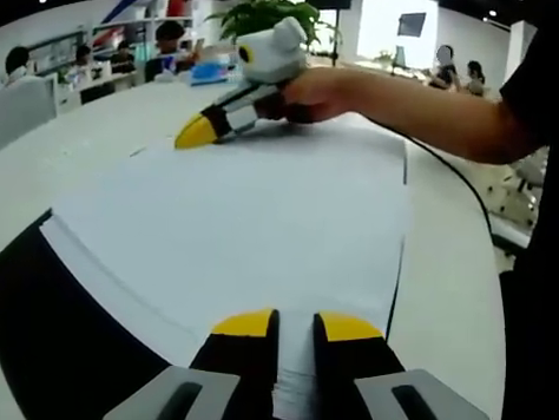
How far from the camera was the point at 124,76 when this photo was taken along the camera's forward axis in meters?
2.203

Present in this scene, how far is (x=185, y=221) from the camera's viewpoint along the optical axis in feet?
0.602

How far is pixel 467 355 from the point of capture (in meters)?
0.095

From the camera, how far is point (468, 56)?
303.6cm

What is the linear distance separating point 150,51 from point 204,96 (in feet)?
12.727

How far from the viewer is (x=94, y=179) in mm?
232

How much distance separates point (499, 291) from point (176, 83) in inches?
41.49

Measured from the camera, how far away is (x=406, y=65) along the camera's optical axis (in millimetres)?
2301

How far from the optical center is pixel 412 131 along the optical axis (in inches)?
11.12

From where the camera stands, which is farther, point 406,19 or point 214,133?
point 406,19

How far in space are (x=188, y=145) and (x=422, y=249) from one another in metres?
0.259

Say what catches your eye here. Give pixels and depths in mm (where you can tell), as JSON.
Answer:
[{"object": "white desk", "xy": [11, 191]}, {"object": "document", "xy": [257, 215], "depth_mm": 189}]

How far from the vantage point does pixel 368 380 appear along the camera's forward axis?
6.1cm

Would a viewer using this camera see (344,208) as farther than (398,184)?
No

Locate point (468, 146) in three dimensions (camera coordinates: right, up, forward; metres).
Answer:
(0.256, 0.086, 0.260)

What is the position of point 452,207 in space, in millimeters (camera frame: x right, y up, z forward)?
(177, 3, 213)

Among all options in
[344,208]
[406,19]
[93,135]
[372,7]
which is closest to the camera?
[344,208]

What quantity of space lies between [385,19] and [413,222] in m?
5.217
